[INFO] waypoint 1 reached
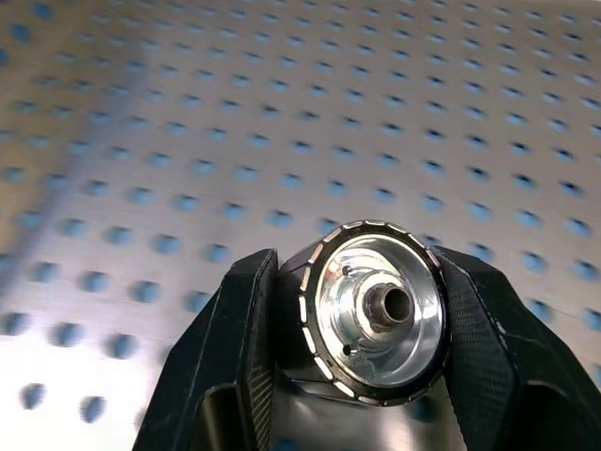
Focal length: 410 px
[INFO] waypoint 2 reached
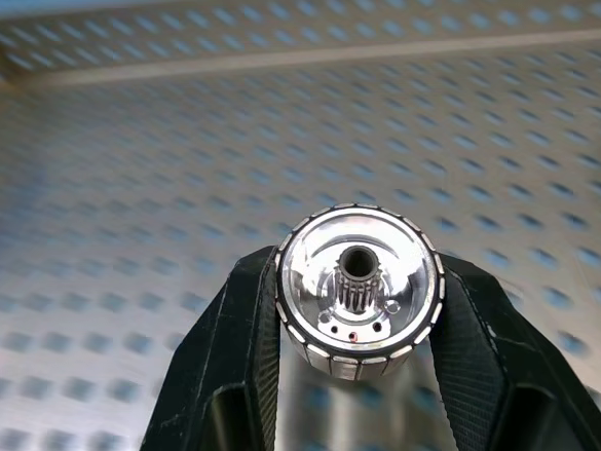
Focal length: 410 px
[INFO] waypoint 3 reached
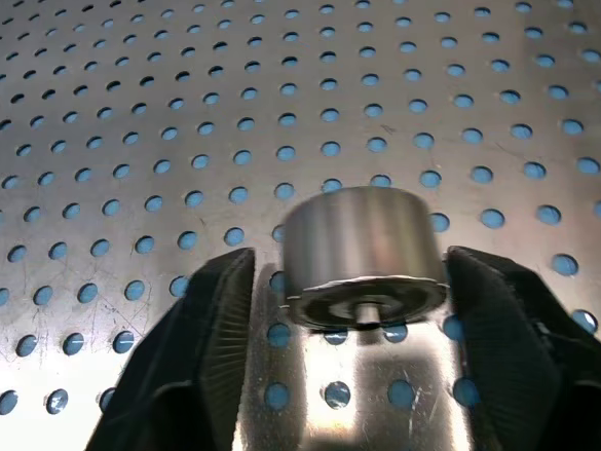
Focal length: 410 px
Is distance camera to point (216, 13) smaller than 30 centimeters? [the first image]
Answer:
Yes
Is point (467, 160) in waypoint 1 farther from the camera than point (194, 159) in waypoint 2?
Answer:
No
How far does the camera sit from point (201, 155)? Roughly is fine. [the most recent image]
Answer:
Roughly 15 centimeters
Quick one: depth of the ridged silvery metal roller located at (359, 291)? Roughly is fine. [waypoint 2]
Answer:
Roughly 8 centimeters
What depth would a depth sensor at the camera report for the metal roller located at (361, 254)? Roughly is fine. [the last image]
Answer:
Roughly 9 centimeters
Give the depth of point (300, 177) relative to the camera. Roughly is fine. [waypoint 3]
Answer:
Roughly 13 centimeters
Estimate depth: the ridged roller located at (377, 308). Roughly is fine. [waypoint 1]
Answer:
Roughly 8 centimeters
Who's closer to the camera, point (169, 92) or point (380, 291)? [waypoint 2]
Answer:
Point (380, 291)
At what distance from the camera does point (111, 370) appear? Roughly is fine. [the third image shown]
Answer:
Roughly 11 centimeters
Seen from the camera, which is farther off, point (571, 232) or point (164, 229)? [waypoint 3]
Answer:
Point (164, 229)
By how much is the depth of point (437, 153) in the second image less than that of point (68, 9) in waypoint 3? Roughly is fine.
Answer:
4 centimeters
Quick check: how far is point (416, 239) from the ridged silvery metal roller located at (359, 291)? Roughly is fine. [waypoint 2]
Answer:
Roughly 2 centimeters
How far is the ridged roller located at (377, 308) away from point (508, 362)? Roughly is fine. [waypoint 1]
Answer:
Roughly 3 centimeters
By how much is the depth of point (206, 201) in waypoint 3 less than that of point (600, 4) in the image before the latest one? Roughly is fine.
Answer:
8 centimeters
